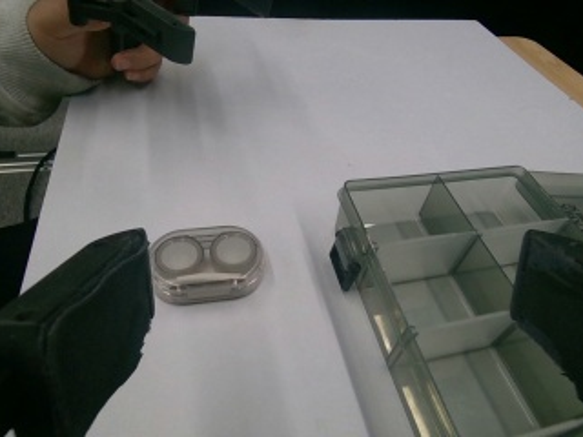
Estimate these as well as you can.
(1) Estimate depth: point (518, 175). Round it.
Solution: About 0.26 m.
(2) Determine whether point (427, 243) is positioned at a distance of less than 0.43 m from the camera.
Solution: Yes.
